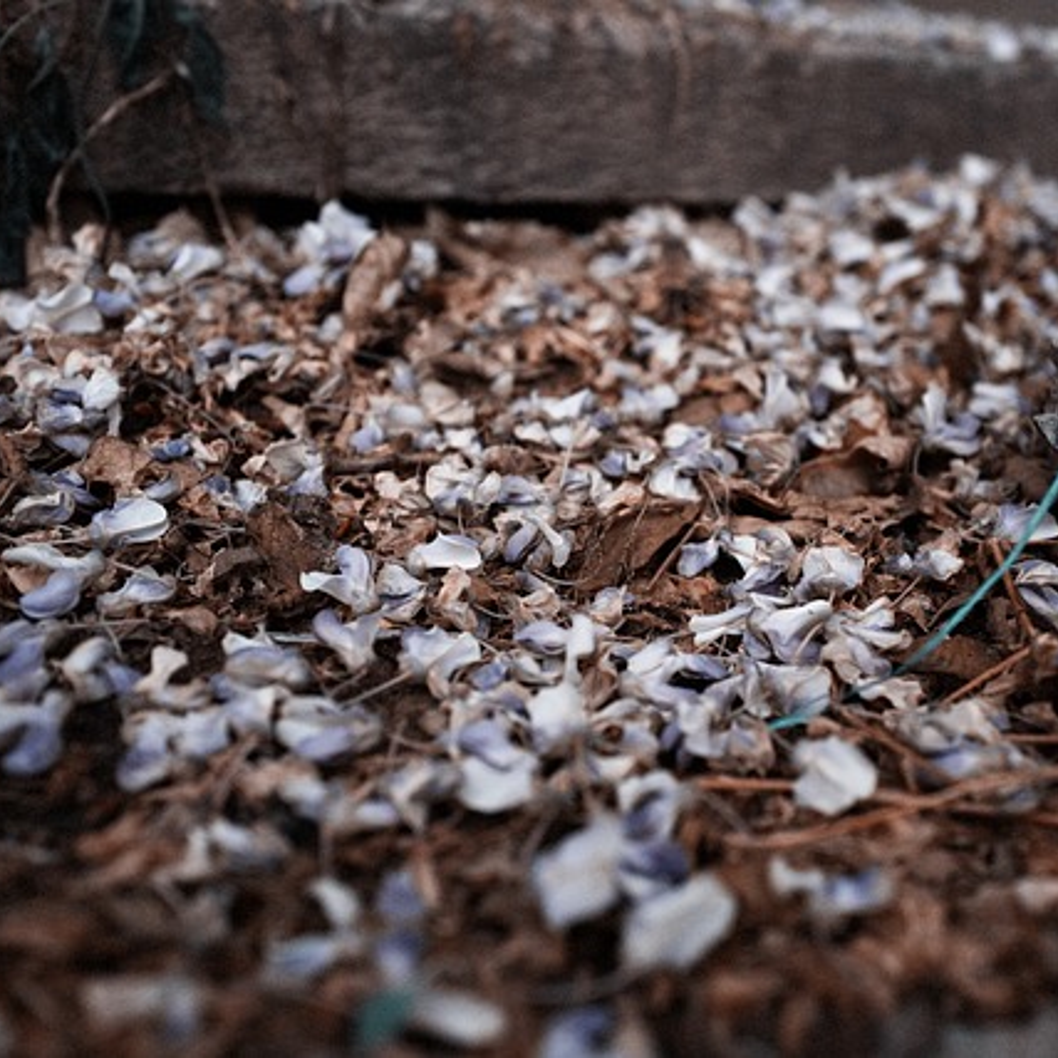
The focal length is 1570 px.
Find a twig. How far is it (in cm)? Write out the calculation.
Position in the image: (989, 675)
Edges: (942, 704), (1031, 647)
Size in the image = sqrt((1031 - 942)^2 + (704 - 647)^2) = 106 px
Real size ≈ 2.0 cm
Depth = focal length * real size / size in the image = 1570 * 2.0 / 106 = 29.6 cm
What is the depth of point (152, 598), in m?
0.303
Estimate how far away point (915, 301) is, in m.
0.437
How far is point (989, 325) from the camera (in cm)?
42.8
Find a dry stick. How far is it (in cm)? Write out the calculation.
Position in the image: (87, 139)
Edges: (48, 236), (164, 73)
Size in the image = sqrt((164 - 48)^2 + (236 - 73)^2) = 200 px
Real size ≈ 5.1 cm
Depth = focal length * real size / size in the image = 1570 * 5.1 / 200 = 40.0 cm
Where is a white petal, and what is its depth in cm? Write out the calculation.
Position in the image: (677, 925)
Edges: (623, 957), (732, 895)
Size in the image = sqrt((732 - 623)^2 + (957 - 895)^2) = 125 px
Real size ≈ 1.9 cm
Depth = focal length * real size / size in the image = 1570 * 1.9 / 125 = 23.9 cm
